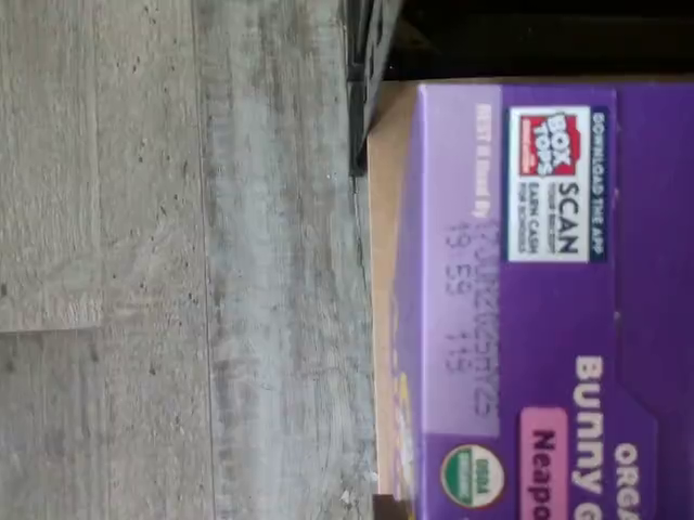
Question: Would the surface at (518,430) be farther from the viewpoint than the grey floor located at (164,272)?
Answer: No.

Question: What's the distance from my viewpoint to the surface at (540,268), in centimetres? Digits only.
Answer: 10.6

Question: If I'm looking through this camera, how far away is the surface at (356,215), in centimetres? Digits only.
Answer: 37.8

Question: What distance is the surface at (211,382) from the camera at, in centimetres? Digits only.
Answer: 36.9

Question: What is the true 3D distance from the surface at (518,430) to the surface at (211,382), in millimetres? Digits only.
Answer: 286

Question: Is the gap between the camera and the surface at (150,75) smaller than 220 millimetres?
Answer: No.

